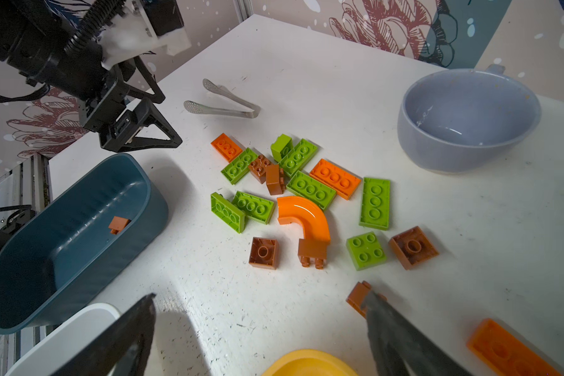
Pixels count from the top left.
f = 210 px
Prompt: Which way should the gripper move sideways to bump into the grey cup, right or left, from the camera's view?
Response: Right.

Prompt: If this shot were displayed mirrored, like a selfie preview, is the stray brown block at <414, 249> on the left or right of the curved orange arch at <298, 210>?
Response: Left.

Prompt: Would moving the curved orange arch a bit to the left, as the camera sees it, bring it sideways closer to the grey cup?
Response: No.

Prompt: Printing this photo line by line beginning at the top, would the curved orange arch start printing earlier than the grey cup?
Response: No.

